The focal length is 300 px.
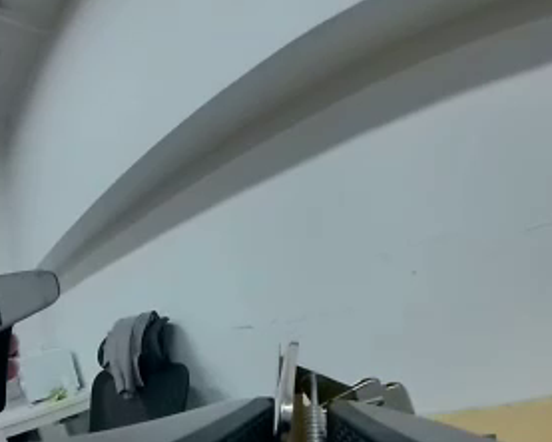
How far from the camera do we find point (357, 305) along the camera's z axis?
60.3cm

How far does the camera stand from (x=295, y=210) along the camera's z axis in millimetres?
715

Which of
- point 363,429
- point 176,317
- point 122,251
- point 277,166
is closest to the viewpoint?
point 363,429

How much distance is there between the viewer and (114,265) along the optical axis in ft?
4.07

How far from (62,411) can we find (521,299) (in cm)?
186.0

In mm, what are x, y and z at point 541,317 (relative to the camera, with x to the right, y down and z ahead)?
(464, 157, 395)

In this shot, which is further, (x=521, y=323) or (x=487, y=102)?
(x=487, y=102)

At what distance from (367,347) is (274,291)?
0.27 meters

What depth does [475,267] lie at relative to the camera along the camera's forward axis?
47.7 centimetres

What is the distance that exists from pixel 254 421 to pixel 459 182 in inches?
22.34

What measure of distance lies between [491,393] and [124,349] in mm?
1001

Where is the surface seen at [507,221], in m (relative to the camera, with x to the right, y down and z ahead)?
(0.410, -0.009, 0.451)

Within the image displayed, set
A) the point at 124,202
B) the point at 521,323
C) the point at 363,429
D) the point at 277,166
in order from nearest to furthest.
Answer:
the point at 363,429, the point at 521,323, the point at 277,166, the point at 124,202

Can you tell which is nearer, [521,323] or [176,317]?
[521,323]

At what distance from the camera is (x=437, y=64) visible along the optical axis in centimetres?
54.5

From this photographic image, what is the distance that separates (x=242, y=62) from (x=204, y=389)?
0.92 metres

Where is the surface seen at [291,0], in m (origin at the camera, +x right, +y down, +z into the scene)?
(0.024, -0.443, 0.548)

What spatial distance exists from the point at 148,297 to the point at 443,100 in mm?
1095

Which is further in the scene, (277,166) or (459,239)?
(277,166)

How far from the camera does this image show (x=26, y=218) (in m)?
1.73

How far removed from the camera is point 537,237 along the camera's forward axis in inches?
16.43

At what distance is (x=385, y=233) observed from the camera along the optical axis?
1.917 ft

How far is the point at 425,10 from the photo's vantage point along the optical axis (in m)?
0.49
